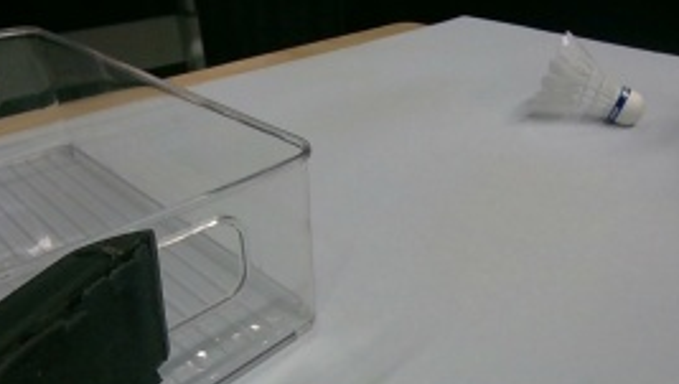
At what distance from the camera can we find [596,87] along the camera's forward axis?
15.66 inches

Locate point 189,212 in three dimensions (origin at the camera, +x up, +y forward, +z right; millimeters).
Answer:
(-6, 160, -42)

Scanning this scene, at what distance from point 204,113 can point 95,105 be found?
124 mm

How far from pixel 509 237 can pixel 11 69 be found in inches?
12.37

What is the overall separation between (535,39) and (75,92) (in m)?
0.494

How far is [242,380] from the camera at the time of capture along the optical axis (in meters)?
0.201

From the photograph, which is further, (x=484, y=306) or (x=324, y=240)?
(x=324, y=240)

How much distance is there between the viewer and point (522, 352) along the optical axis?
20.8 centimetres

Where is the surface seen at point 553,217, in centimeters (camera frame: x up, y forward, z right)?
(-1.4, 29.4, 11.7)

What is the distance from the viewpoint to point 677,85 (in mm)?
487

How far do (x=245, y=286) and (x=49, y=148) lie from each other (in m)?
0.256

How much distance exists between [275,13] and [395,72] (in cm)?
121.6

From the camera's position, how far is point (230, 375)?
20.1 centimetres

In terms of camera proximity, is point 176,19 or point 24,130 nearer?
point 24,130

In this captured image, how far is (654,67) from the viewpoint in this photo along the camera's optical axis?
0.533m

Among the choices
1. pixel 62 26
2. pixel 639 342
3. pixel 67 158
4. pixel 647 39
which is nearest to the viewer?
pixel 639 342

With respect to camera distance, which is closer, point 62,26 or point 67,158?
point 67,158

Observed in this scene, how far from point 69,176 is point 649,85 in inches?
18.67

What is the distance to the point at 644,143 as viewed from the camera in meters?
0.379

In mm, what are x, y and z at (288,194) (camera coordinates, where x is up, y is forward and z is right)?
(-1, 185, -16)

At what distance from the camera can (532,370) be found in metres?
0.199

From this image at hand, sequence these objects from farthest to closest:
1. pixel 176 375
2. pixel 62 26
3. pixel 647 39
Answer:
1. pixel 62 26
2. pixel 647 39
3. pixel 176 375

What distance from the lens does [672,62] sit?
1.802ft
